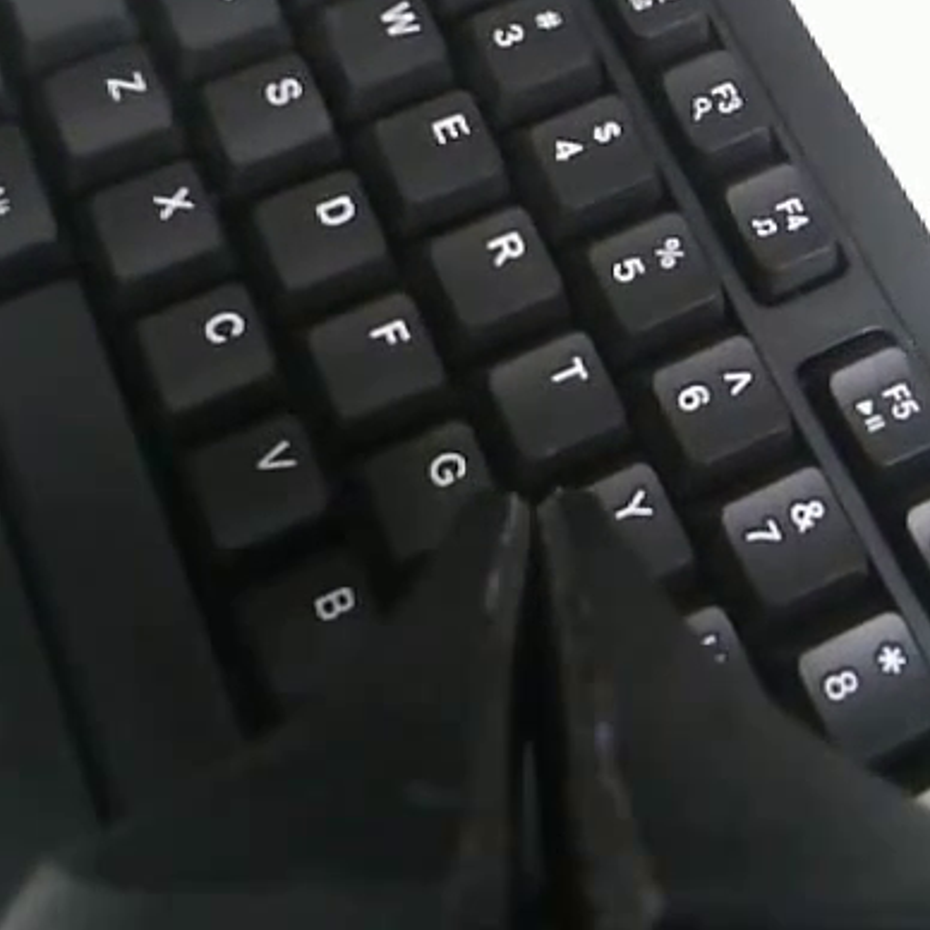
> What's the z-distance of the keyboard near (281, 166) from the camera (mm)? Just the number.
160
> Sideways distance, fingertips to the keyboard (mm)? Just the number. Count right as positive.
-33
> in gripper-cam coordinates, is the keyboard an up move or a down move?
up
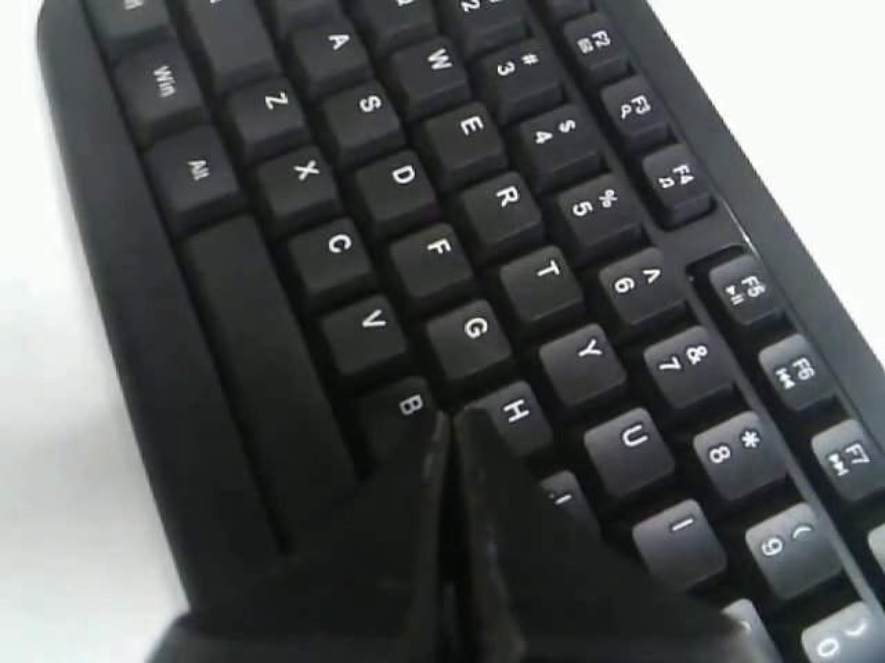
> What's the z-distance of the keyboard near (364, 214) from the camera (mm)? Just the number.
148
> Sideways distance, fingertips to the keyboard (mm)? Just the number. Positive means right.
-18
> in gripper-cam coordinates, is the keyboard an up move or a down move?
up
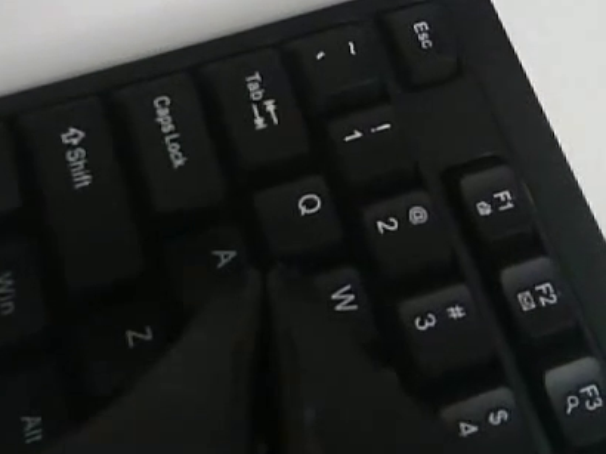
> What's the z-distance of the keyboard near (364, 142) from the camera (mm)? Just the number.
147
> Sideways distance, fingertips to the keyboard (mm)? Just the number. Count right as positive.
21
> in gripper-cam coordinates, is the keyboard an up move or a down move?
up
